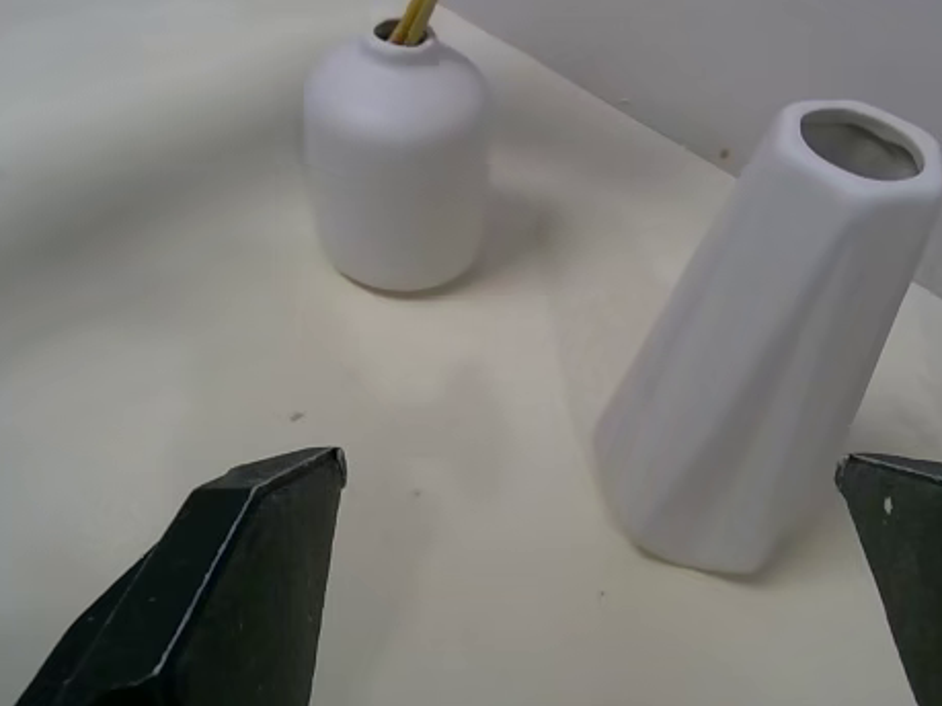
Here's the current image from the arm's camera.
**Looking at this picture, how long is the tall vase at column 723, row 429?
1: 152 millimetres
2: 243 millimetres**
1

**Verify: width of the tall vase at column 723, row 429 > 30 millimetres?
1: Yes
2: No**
1

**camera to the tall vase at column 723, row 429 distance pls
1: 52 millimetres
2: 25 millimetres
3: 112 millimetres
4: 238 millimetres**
4

